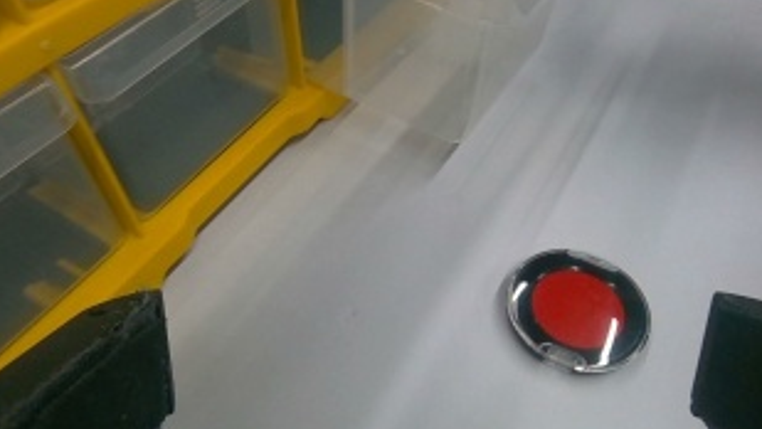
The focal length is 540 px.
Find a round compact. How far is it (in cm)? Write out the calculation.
Pixel: (578, 311)
Edges: (528, 261), (627, 361)
Span in pixels = √((627 − 528)² + (361 − 261)²) = 141 px
Actual span ≈ 6.0 cm
Distance from the camera = focal length × actual span ÷ span in pixels = 540 × 6.0 ÷ 141 = 23.0 cm
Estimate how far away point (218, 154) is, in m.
0.262
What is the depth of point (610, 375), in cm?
22.7
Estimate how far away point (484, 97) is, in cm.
27.4
